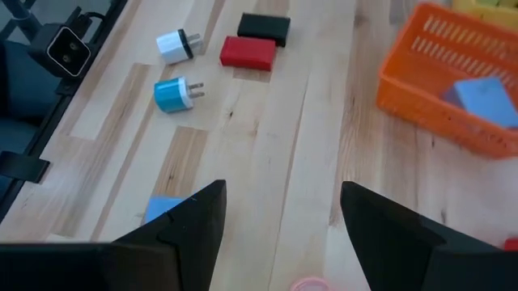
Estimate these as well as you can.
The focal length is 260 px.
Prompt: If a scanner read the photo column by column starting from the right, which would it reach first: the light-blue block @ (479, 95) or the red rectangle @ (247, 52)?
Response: the light-blue block

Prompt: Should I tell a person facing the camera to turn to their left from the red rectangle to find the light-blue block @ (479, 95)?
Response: yes

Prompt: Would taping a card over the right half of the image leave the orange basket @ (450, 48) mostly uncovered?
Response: no

